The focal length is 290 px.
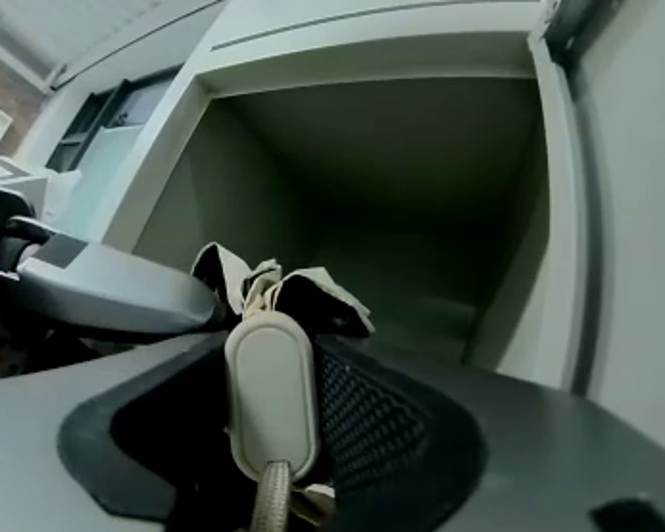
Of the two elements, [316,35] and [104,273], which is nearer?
[104,273]

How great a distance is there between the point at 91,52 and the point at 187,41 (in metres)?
1.90

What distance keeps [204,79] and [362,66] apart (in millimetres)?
140

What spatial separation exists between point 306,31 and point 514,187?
0.26 metres

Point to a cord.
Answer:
[268, 415]

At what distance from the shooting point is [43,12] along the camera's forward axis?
1.44 metres

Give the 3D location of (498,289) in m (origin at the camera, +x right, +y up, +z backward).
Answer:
(0.173, -0.030, -0.302)

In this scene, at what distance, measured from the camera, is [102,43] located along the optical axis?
1.98 meters

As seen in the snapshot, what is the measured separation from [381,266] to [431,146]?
0.921ft

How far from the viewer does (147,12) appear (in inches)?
64.06

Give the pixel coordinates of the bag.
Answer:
(271, 277)

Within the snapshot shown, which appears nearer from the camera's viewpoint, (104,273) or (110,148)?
(104,273)

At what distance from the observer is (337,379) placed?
10.1 centimetres

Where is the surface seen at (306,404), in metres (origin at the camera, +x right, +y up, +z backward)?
(-0.008, -0.051, -0.107)

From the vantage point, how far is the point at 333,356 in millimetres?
101

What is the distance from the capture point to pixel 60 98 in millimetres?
2289

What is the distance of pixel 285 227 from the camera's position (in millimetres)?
442

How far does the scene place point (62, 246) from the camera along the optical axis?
0.08 meters

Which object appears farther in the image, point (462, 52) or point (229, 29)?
point (229, 29)
